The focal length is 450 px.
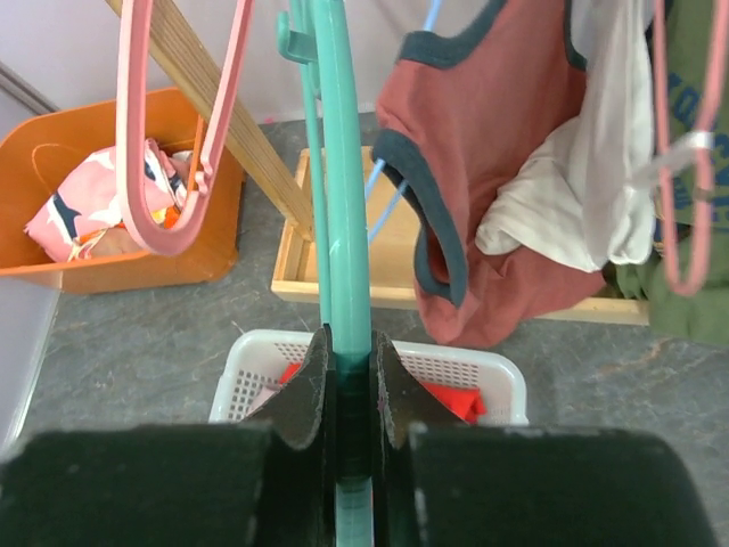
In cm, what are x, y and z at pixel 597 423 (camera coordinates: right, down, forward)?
(27.7, 17.6, 52.0)

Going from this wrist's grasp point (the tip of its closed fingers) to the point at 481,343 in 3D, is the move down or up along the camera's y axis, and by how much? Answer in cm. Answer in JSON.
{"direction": "down", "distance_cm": 6.3}

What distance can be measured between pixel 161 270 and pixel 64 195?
23.4 cm

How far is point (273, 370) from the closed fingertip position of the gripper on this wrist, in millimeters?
467

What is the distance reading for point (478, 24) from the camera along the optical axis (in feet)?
0.898

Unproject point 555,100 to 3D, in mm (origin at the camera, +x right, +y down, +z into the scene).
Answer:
(212, -191, 486)

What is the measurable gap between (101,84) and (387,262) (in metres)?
0.600

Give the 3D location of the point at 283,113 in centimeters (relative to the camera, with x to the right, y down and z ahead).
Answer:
(-14.4, -29.1, 80.2)

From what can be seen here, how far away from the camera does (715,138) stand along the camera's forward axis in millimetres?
337

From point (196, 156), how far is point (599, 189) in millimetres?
482

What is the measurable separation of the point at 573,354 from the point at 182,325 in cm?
57.0

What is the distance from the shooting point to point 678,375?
1.694ft

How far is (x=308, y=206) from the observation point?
662mm

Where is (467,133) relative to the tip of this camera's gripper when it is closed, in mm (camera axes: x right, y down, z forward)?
(83, -129, 193)

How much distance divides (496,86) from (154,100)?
0.548 meters

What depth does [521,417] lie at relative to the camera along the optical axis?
446mm

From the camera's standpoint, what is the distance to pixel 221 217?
2.184 ft

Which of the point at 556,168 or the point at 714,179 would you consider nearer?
the point at 714,179

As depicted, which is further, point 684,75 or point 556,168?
point 556,168

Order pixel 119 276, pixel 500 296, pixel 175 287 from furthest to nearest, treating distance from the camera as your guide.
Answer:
pixel 175 287, pixel 119 276, pixel 500 296

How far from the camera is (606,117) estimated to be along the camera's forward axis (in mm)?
378

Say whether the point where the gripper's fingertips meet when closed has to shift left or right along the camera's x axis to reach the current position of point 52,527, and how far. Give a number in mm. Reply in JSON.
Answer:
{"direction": "left", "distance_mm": 19}

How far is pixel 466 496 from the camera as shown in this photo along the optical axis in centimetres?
3.1

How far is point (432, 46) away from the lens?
0.244m

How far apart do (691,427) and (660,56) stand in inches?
15.61

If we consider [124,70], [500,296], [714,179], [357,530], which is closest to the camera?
[357,530]

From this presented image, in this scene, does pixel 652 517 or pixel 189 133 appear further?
pixel 189 133
